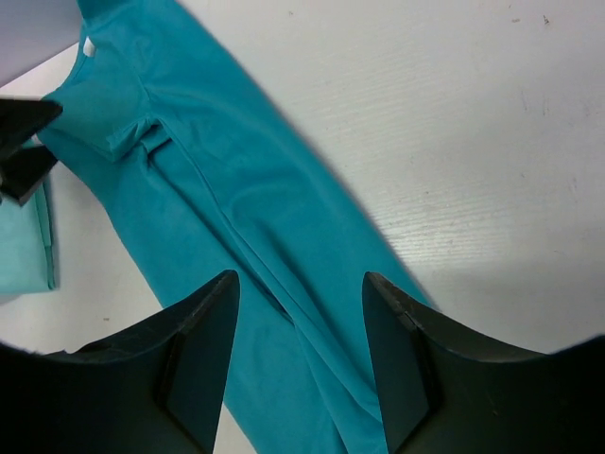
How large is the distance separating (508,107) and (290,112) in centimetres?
16.4

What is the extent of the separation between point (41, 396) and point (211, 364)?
0.216ft

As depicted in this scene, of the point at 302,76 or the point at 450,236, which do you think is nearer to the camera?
the point at 450,236

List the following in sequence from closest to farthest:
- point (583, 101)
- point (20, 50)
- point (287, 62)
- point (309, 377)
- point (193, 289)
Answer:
point (583, 101)
point (309, 377)
point (287, 62)
point (193, 289)
point (20, 50)

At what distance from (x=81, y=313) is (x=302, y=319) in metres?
0.307

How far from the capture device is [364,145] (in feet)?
0.931

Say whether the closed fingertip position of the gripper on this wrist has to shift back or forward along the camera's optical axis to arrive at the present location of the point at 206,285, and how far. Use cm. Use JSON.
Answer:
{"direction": "back", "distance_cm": 2.6}

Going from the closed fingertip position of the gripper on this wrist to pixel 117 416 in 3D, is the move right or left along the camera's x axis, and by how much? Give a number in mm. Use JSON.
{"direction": "left", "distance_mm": 26}

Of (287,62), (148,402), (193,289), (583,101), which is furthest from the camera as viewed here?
(193,289)

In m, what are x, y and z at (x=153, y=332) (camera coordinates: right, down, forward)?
(-0.033, 0.024, 0.083)

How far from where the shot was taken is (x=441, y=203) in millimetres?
255

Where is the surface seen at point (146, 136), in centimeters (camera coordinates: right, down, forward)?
(-15.8, -9.2, 38.2)

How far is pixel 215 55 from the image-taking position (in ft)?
1.154

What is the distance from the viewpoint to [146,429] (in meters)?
0.066

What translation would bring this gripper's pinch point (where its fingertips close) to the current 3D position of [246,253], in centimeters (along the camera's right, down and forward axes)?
(-4.2, 0.4, 16.2)

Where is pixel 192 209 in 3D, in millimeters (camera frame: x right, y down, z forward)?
(-105, -16, 360)

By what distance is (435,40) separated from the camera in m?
0.263

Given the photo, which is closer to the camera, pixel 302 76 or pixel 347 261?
pixel 347 261

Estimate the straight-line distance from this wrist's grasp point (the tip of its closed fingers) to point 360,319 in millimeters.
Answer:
144

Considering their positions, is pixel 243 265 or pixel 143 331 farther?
pixel 243 265

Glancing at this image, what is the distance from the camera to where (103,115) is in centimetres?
40.9

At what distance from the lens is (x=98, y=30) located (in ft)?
1.375

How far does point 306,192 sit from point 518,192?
5.89 inches

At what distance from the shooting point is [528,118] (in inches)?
9.19

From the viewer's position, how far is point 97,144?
1.337ft

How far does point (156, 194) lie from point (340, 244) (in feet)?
0.675

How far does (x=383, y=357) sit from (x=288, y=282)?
18.7cm
